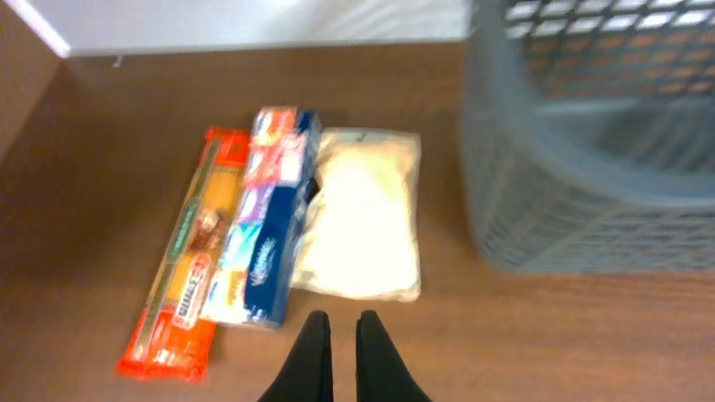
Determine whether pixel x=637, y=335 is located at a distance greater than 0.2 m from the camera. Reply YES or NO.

YES.

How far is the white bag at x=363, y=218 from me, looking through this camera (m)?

0.440

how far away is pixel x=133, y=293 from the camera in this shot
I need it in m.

0.436

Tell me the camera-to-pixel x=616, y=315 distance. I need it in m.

0.383

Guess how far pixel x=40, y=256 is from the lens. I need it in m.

0.469

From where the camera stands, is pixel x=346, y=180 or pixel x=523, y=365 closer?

pixel x=523, y=365

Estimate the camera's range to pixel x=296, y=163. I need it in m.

0.430

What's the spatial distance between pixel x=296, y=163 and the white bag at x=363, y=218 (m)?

0.103

